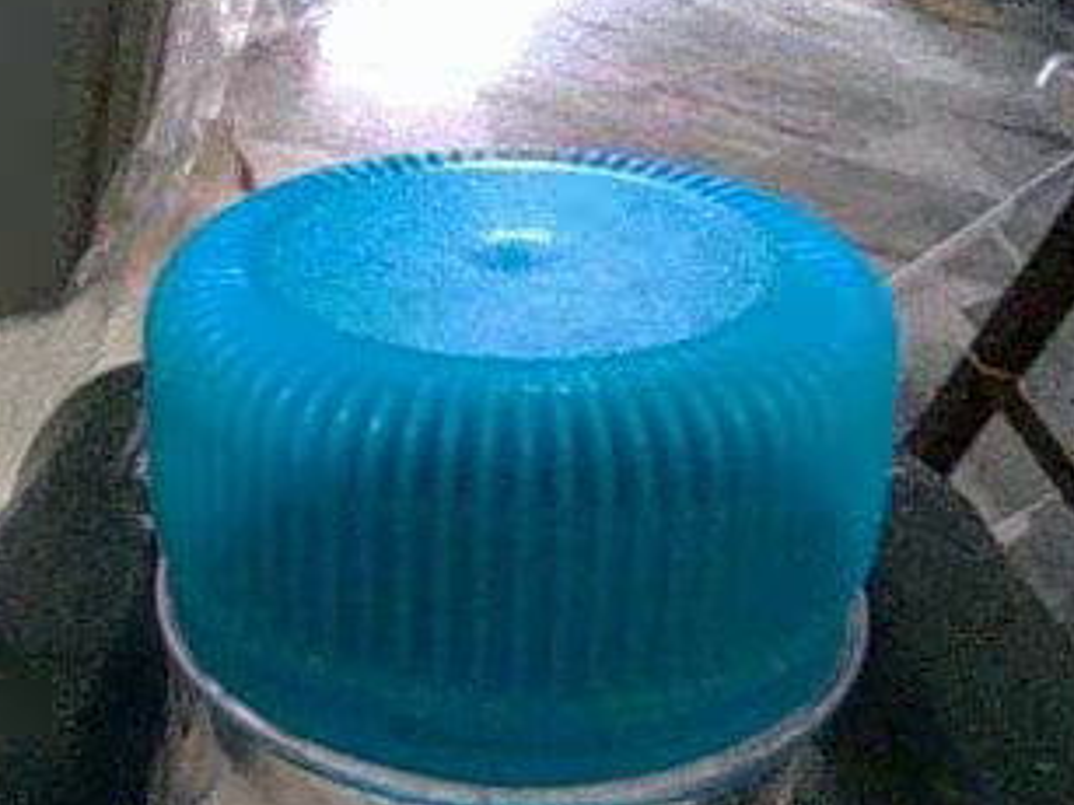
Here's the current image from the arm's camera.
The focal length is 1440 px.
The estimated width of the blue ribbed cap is 3.2 centimetres.
